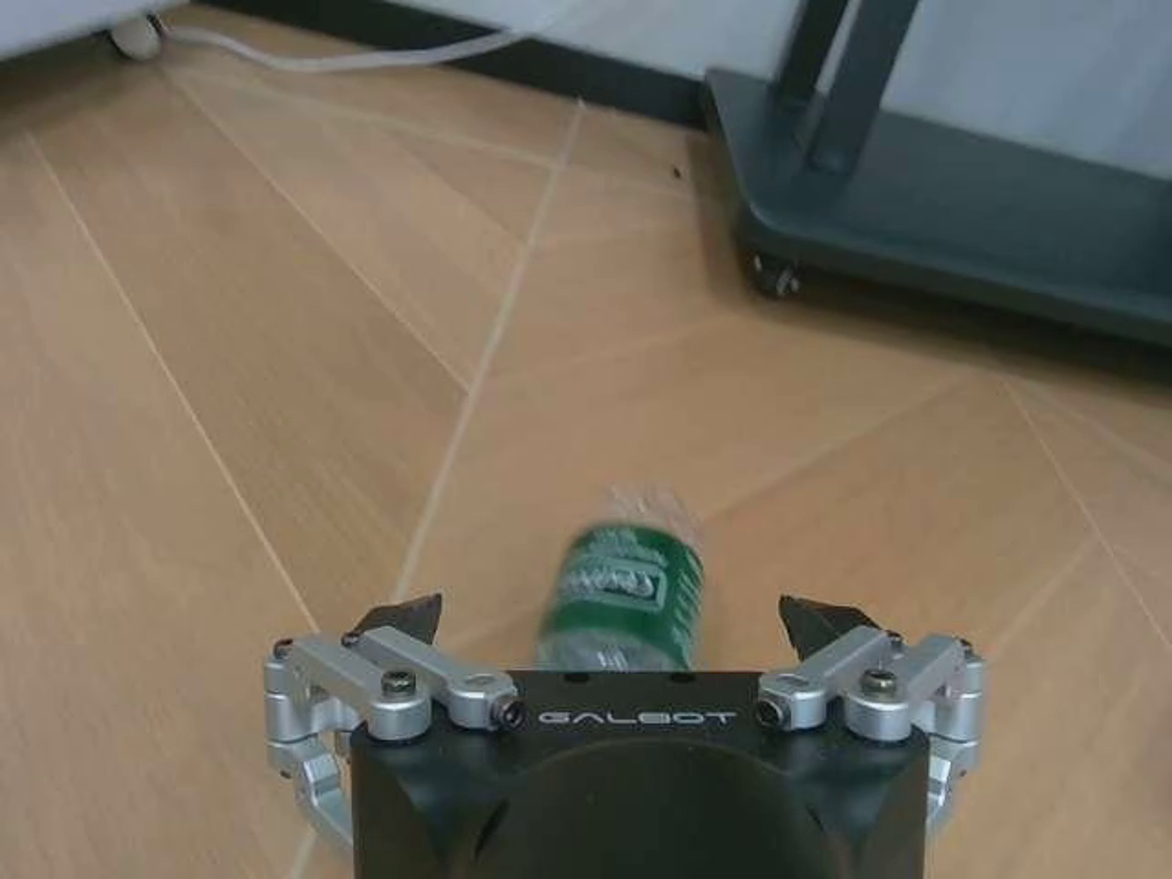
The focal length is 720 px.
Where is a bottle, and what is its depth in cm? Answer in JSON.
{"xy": [629, 586], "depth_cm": 26.1}
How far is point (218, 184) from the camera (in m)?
0.547
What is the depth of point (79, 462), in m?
0.327
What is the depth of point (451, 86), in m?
0.835
